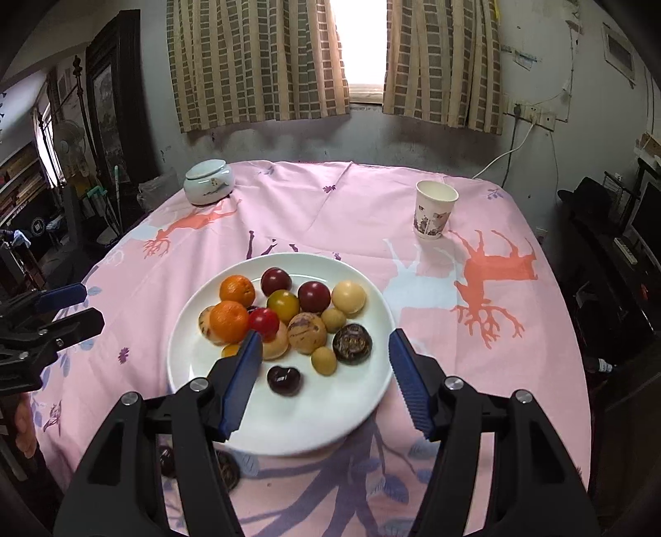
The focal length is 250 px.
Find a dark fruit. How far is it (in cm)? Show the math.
Pixel: (313, 293)
Opposite edges: (297, 294), (330, 299)
Size in the image = sqrt((330 - 297)^2 + (299 - 294)^2) = 33 px
True size ≈ 3.8 cm
Distance from the camera = focal length * true size / size in the image = 250 * 3.8 / 33 = 28.8 cm
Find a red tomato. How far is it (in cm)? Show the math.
Pixel: (265, 321)
Opposite edges: (252, 311), (276, 333)
Size in the image = sqrt((276 - 252)^2 + (333 - 311)^2) = 33 px
True size ≈ 3.2 cm
Distance from the camera = focal length * true size / size in the image = 250 * 3.2 / 33 = 24.2 cm
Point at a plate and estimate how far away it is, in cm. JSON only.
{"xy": [329, 407], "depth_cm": 22.0}
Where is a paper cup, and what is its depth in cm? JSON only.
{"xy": [437, 202], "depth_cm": 34.8}
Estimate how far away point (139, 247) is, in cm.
45.3
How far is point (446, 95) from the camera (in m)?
0.65
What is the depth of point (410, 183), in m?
0.55
